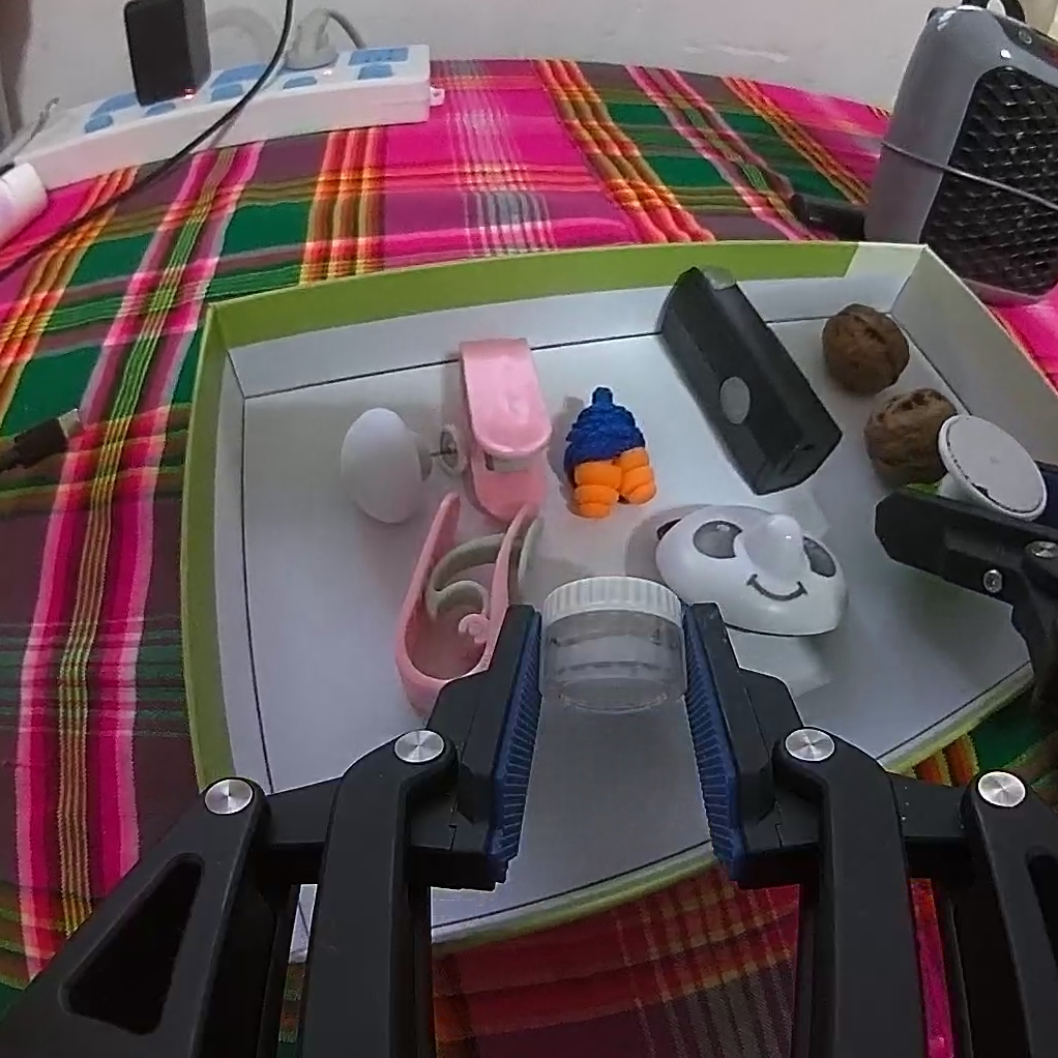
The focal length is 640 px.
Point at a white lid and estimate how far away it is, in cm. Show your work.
Position in the image: (601, 591)
Opposite edges: (544, 600), (680, 600)
Apparent size = 680 - 544 = 136 px
Actual size ≈ 2.5 cm
Distance = focal length · actual size / apparent size = 640 · 2.5 / 136 = 11.8 cm
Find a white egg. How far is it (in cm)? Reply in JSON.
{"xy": [383, 461], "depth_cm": 13.3}
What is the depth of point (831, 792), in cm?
6.9
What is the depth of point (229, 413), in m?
0.139
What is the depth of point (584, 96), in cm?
34.5
